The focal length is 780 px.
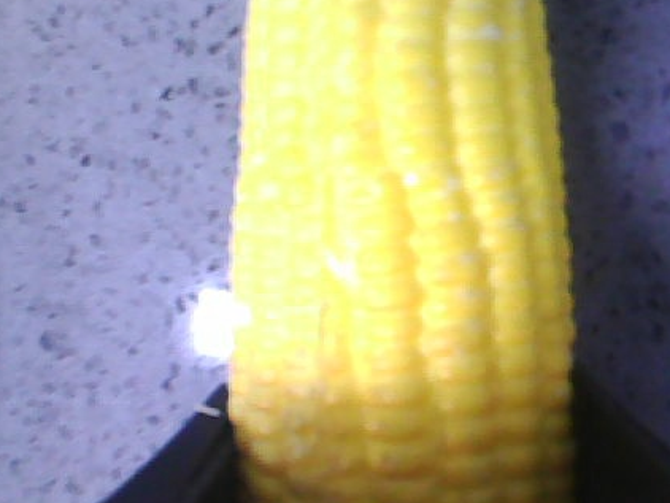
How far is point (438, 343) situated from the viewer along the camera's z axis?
0.09m

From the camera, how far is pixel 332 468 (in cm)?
8.7

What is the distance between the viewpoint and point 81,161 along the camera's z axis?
6.37 inches

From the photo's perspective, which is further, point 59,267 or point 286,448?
point 59,267

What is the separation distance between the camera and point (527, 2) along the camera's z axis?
101mm

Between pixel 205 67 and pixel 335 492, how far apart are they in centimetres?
9.3

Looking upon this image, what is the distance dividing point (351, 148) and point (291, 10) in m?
0.02

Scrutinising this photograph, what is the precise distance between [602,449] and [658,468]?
0.01 m

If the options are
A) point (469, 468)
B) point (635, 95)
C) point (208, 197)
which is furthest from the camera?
point (208, 197)

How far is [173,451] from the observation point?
91 mm

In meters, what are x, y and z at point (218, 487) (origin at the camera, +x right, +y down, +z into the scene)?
(-0.012, 0.025, 0.086)

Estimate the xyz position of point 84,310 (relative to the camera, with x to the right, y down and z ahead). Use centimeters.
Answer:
(-5.1, 1.2, 16.4)

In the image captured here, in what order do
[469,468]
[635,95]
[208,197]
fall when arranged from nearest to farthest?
1. [469,468]
2. [635,95]
3. [208,197]

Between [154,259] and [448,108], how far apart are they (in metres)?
0.09

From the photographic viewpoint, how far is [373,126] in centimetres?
9.1

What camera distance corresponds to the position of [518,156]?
0.304 ft

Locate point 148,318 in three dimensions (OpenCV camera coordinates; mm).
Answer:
(-37, 13, 160)

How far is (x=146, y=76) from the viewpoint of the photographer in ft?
0.51

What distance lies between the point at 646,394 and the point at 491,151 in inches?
2.45

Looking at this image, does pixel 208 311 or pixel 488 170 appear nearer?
pixel 488 170

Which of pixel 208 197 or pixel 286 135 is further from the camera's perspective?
pixel 208 197

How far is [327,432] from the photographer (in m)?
0.09
